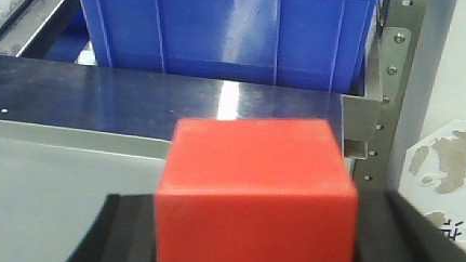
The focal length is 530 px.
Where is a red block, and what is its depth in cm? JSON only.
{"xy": [256, 196], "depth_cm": 8.5}
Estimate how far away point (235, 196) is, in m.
0.085
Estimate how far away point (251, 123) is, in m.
0.110
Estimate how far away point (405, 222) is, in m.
0.094
